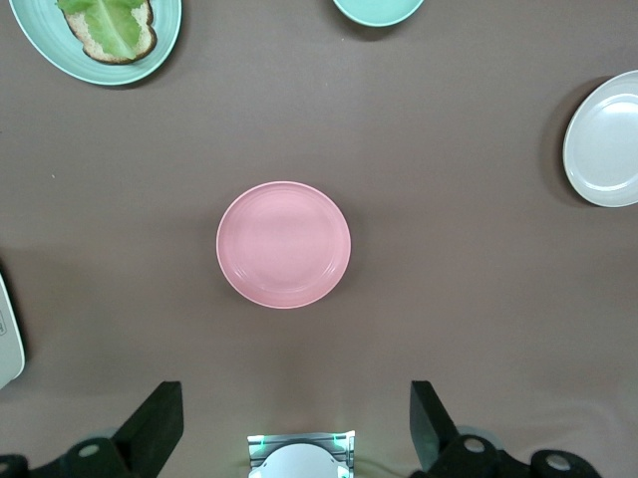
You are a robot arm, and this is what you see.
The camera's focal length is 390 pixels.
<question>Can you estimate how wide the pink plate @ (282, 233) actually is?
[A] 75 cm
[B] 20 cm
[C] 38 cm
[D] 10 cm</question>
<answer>[B]</answer>
